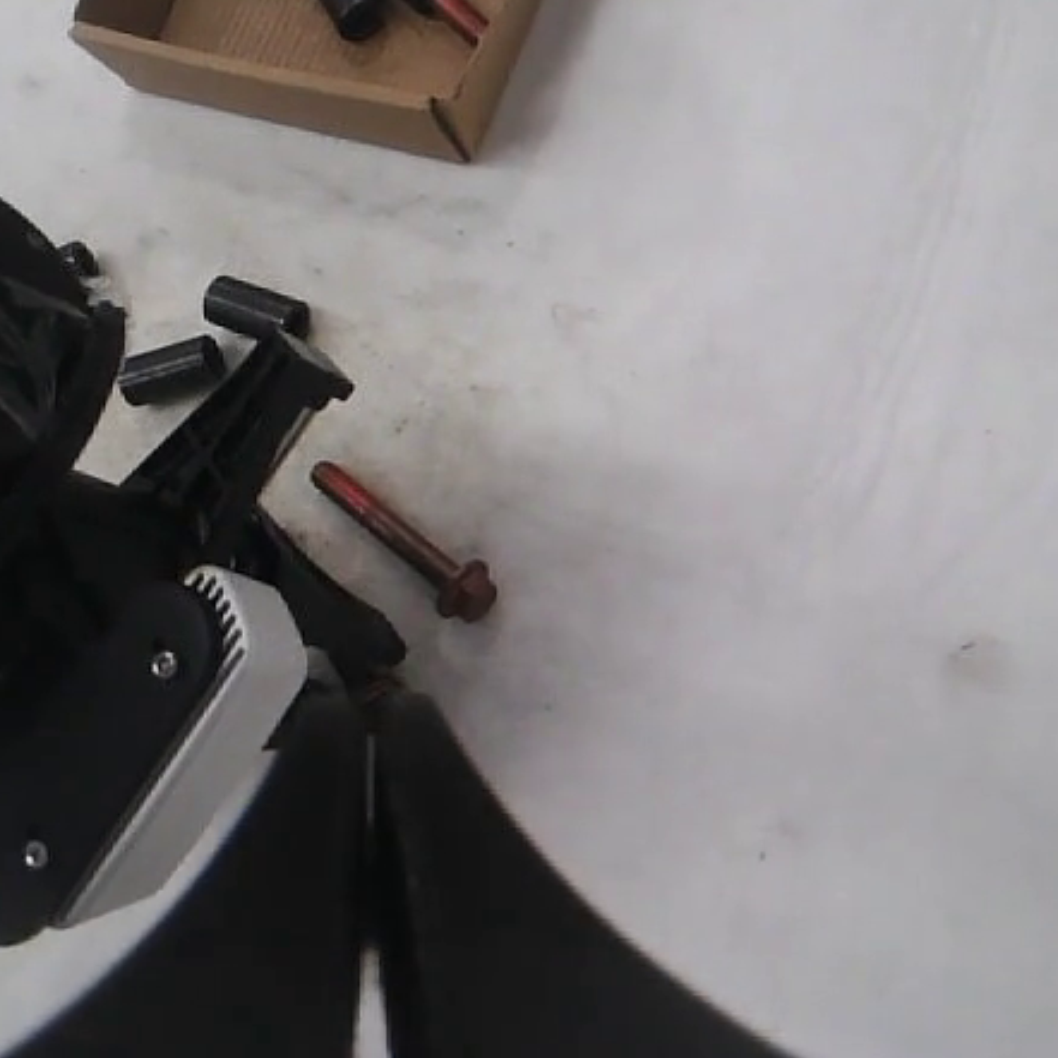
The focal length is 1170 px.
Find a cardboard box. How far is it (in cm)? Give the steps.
Position in the image: (272, 77)
Edge pixels: (85, 45), (521, 45)
Size in the image = 521 − 85 = 436 px
True size ≈ 15.6 cm
Depth = focal length × true size ÷ size in the image = 1170 × 15.6 ÷ 436 = 41.9 cm
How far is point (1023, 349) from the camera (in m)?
0.321
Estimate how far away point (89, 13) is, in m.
0.432
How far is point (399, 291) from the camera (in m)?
0.394
